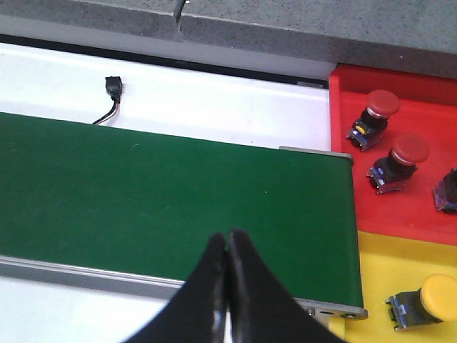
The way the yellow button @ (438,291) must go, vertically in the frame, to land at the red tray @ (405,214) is up.
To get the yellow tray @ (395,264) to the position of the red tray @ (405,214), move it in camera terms 2.7 cm right, 4.9 cm up and 3.4 cm forward.
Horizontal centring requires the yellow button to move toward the left.
